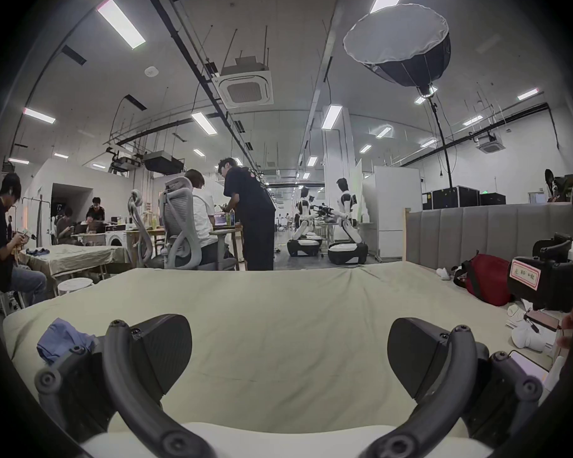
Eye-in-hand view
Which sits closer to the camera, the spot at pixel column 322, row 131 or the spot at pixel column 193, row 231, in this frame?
spot at pixel column 193, row 231

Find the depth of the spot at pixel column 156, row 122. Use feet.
15

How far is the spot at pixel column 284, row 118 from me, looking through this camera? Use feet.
20

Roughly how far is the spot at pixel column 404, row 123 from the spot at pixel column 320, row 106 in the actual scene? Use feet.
12

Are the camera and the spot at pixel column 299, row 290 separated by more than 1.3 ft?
Yes

